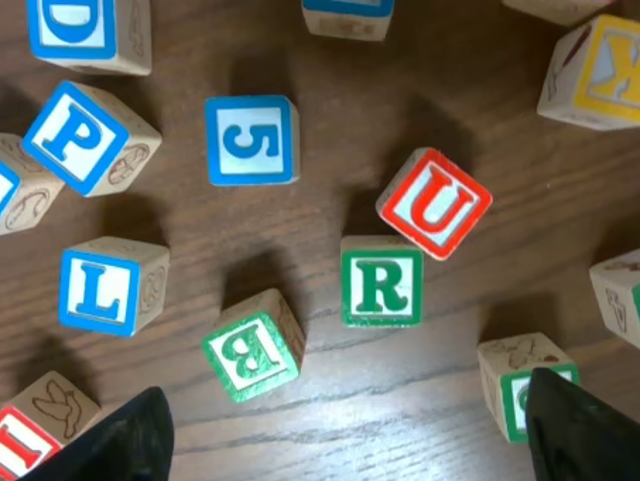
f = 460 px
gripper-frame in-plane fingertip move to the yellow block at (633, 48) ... right: 9.9 centimetres and up: 7.0 centimetres
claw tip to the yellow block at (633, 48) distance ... 15.4 centimetres
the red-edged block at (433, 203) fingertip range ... 9.3 centimetres
